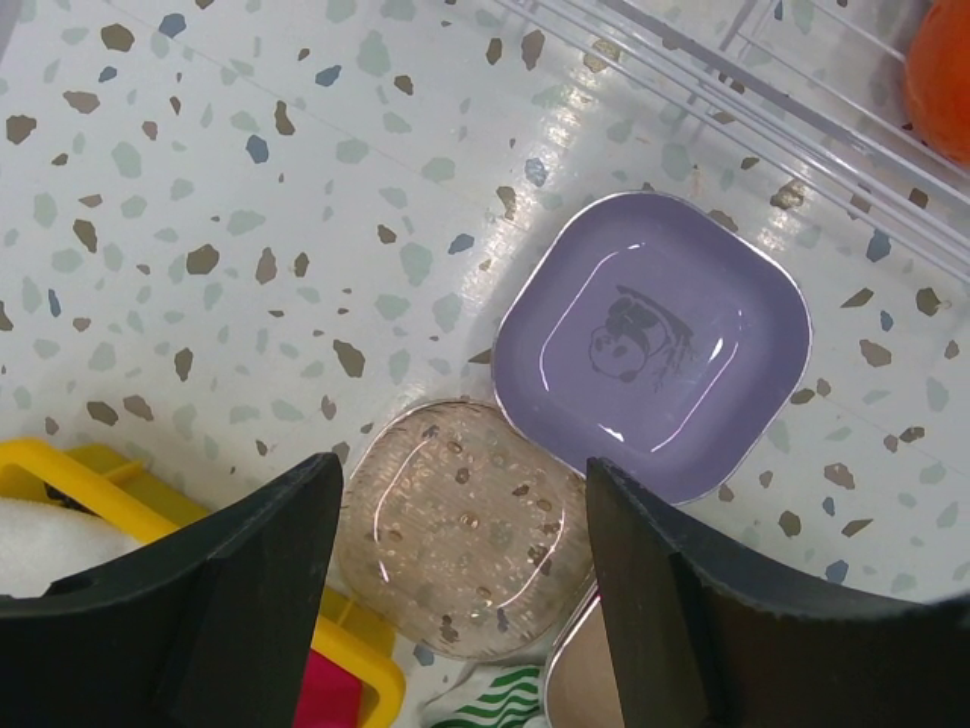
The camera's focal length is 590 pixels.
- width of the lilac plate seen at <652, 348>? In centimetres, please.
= 14.4
